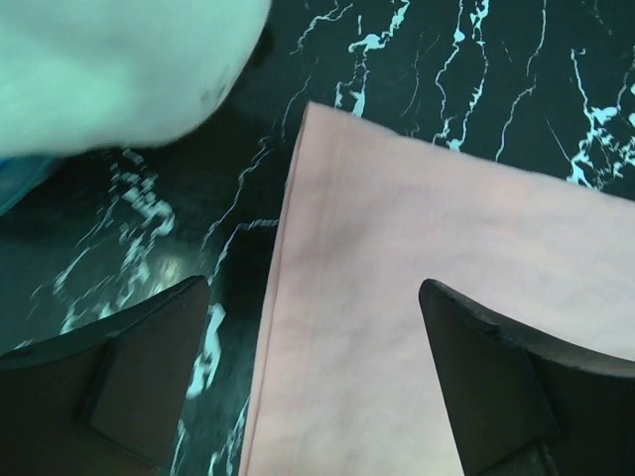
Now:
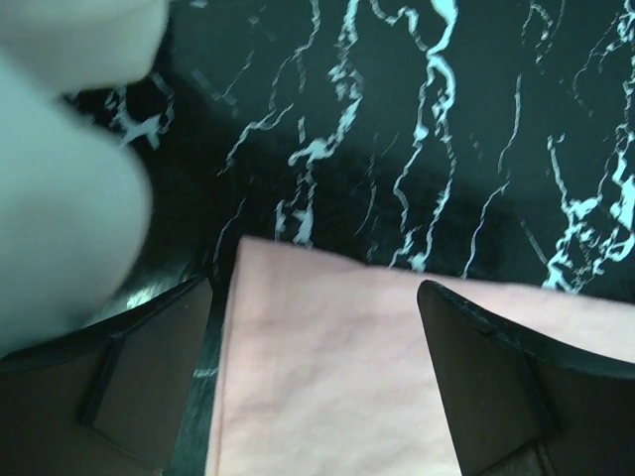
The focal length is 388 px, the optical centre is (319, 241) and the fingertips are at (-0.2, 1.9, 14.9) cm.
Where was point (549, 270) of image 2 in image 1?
[572, 166]
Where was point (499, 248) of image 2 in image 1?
[526, 141]
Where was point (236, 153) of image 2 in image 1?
[306, 38]
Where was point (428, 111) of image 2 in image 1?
[466, 18]
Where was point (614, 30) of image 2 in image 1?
out of view
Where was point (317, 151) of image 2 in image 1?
[371, 42]
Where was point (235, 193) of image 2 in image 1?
[303, 71]
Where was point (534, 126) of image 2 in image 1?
[558, 39]
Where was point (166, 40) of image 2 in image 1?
out of view
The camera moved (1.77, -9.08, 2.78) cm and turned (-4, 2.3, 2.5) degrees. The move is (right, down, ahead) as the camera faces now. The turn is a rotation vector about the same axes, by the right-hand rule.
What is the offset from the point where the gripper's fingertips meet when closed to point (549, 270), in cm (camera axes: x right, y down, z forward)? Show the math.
In image 1: (572, 166)
Lens distortion: small
Without the rotation = (572, 166) rotated by (4, -2.3, -2.5) degrees = (550, 129)
Disparity in y = 129 - 270 = -141 px
Pixels from centre = 129 - 241 = -112 px
Depth = (focal length × move down - pixels from centre × move ahead) / disparity = (388 × (-9.08) - (-112) × 2.78) / (-141) = (-3523.04 - (-311.36)) / (-141) = -3211.68 / (-141) = 22.8 cm
Right of the camera ≈ 13.7 cm
Down from the camera ≈ 1.7 cm
Offset = (right, down, depth) - fingertips = (13.7, 1.7, 22.8) - (-0.2, 1.9, 14.9) = (13.9, -0.2, 7.9) cm
Is that point where the fingertips would close? no
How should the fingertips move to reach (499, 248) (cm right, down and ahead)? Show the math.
In image 1: (526, 141)
Lens distortion: small
Without the rotation = (526, 141) rotated by (4, -2.3, -2.5) degrees = (505, 105)
Disparity in y = 105 - 248 = -143 px
Pixels from centre = 105 - 241 = -136 px
Depth = (focal length × move down - pixels from centre × move ahead) / disparity = (388 × (-9.08) - (-136) × 2.78) / (-143) = (-3523.04 - (-378.08)) / (-143) = -3144.96 / (-143) = 22.0 cm
Right of the camera = (x - centre x) × depth / focal length = (499 - 319) × 22.0 / 388 = 10.2 cm
Down from the camera = (y - centre y) × depth / focal length = (248 - 241) × 22.0 / 388 = 0.4 cm
Offset = (right, down, depth) - fingertips = (10.2, 0.4, 22.0) - (-0.2, 1.9, 14.9) = (10.4, -1.5, 7.1) cm
Is that point where the fingertips would close? no
